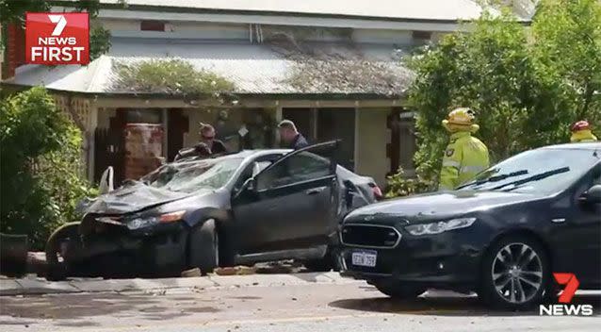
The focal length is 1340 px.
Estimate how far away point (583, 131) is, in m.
15.969
